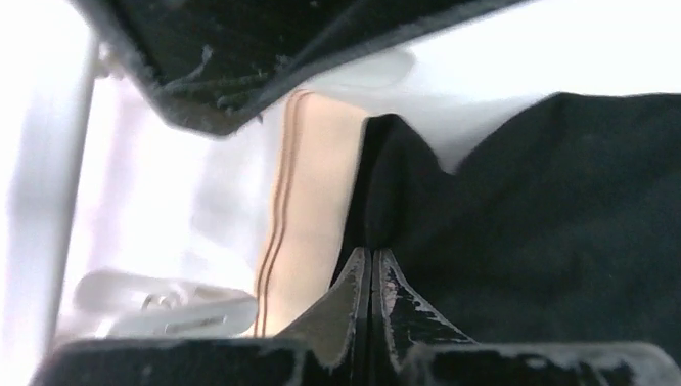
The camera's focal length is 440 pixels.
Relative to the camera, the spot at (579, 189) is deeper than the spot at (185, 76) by 2.9 inches.
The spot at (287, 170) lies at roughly 6.5 inches from the camera.
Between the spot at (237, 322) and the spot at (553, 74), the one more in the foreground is the spot at (553, 74).
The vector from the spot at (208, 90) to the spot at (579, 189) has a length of 4.8 inches.
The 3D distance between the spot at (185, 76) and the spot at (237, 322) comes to 4.9 inches.
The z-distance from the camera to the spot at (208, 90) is 2.8 inches.
